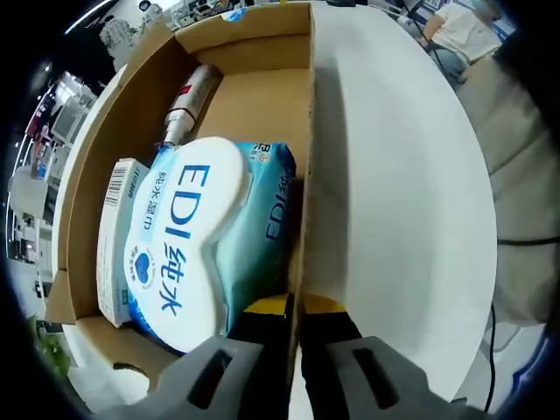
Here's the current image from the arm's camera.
Input: What's the depth to the spot at pixel (414, 251), in inches? Reply in plain English.
Output: Measured from the camera, the spot at pixel (414, 251) is 5 in away.
Input: What's the depth to the spot at pixel (247, 240), in inches? Reply in plain English.
Output: Measured from the camera, the spot at pixel (247, 240) is 3 in away.
Input: What's the depth to the spot at pixel (252, 129), in inches? Reply in plain English.
Output: Measured from the camera, the spot at pixel (252, 129) is 6 in away.
Input: What's the depth to the spot at pixel (324, 271), in inches? Reply in plain English.
Output: Measured from the camera, the spot at pixel (324, 271) is 5 in away.
Input: What's the depth to the spot at pixel (161, 262), in inches? Reply in plain English.
Output: Measured from the camera, the spot at pixel (161, 262) is 3 in away.
Input: What distance is there between the spot at pixel (247, 240) and the spot at pixel (252, 129), in inches? Reply in plain English.
Output: Between the spot at pixel (247, 240) and the spot at pixel (252, 129), the distance is 4 in.
